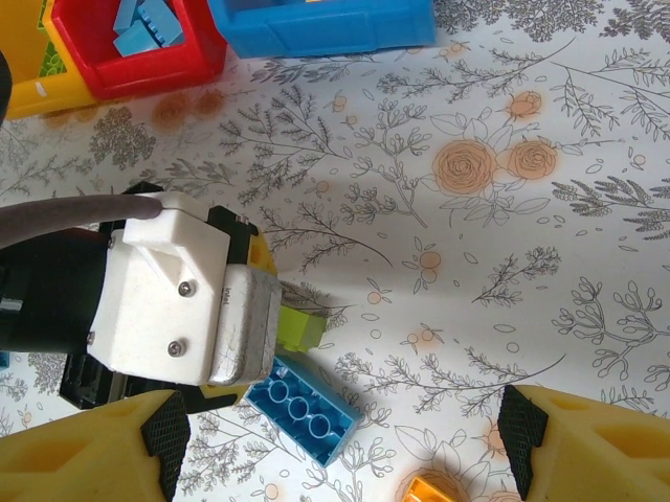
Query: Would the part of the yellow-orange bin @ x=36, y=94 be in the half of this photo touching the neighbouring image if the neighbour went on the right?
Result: no
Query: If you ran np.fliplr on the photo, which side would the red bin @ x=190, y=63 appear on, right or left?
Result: right
